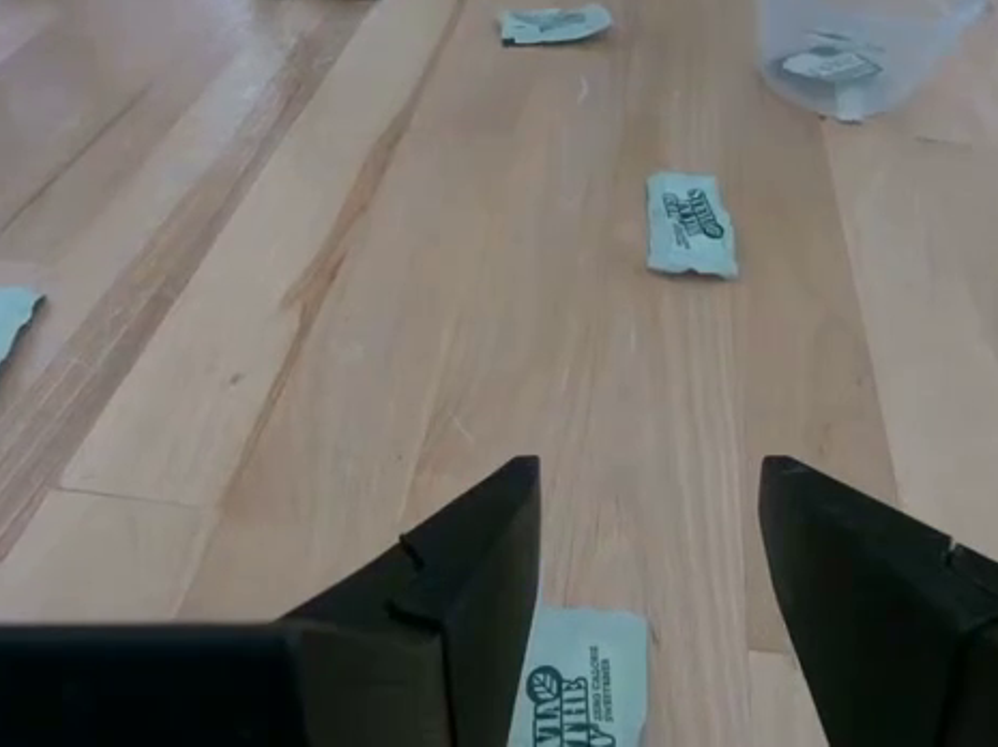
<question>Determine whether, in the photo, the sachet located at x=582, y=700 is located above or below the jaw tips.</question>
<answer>Below.</answer>
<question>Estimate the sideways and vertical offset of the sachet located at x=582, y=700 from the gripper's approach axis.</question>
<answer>Left by 10 millimetres, down by 79 millimetres.</answer>
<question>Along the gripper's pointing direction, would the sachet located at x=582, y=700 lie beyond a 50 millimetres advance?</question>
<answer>Nope.</answer>
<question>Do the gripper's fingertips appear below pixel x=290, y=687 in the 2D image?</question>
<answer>Nope.</answer>
